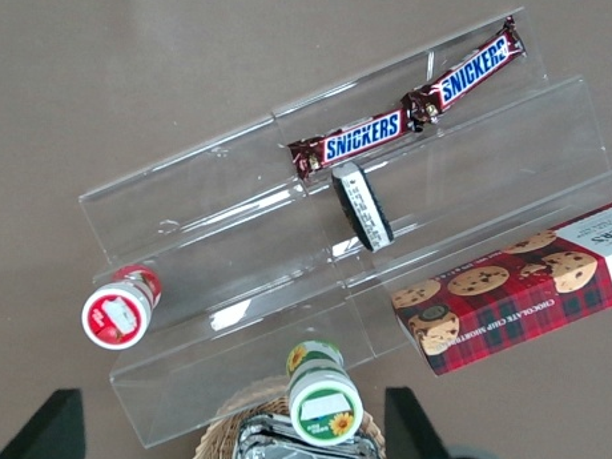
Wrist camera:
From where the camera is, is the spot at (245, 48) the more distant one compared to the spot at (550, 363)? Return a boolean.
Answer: false
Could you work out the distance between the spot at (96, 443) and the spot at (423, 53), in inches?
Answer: The distance separating the spot at (96, 443) and the spot at (423, 53) is roughly 22.6in.
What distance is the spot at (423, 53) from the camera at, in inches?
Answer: The spot at (423, 53) has a depth from the camera of 22.2in.
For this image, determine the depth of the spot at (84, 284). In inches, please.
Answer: The z-distance from the camera to the spot at (84, 284) is 22.7in.
